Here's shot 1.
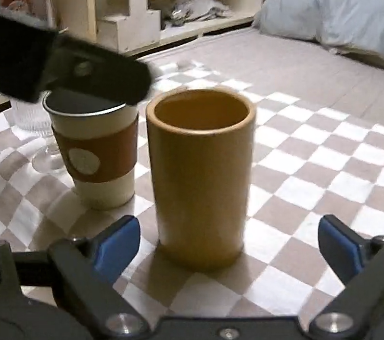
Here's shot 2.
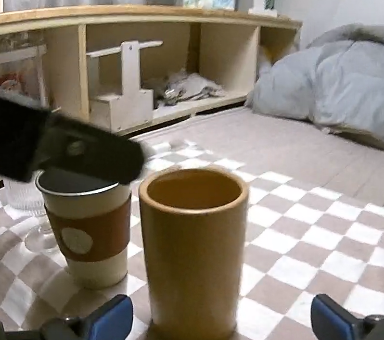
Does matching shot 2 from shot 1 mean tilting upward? Yes.
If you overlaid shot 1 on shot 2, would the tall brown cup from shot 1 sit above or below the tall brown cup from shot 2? Above.
